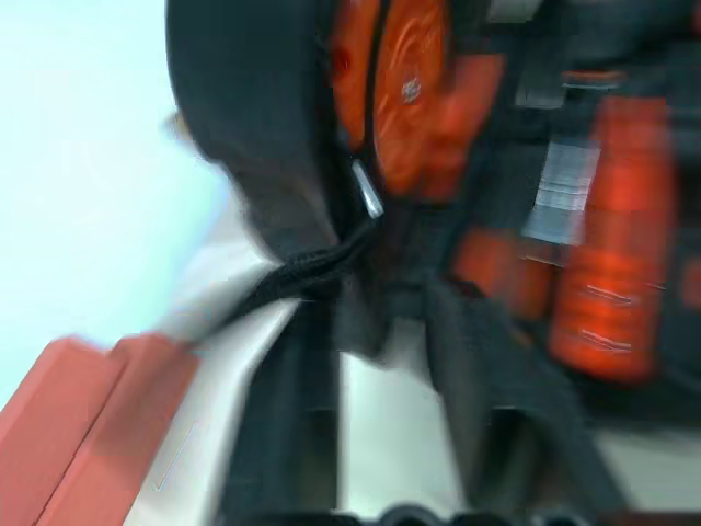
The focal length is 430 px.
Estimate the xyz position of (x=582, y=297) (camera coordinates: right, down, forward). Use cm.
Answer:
(6.8, 0.9, 12.5)

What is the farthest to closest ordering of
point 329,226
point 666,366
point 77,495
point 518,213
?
point 77,495
point 518,213
point 666,366
point 329,226

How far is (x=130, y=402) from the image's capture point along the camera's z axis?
12.70 inches

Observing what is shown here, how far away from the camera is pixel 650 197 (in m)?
0.128

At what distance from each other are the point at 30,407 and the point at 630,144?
361 mm

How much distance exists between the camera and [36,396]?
28.8 centimetres

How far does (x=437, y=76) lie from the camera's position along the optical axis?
5.51 inches

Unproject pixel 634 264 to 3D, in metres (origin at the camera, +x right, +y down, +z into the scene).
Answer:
(0.081, -0.001, 0.122)

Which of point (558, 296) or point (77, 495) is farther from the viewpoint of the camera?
point (77, 495)

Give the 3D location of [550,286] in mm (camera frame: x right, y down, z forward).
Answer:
(62, 6, 134)

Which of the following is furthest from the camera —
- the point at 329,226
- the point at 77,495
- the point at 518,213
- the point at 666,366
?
the point at 77,495

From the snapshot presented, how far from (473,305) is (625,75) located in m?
0.142

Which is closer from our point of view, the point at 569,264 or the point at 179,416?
the point at 569,264

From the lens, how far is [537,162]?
6.05 inches

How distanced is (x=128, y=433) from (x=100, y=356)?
6.1 centimetres

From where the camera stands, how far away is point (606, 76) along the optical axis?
6.50 inches

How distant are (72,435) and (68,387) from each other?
33 millimetres

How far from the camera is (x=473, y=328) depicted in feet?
0.238

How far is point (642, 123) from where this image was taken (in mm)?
142

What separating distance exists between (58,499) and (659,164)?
1.238 feet

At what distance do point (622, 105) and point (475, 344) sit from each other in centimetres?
13.2

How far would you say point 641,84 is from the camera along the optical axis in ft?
0.506
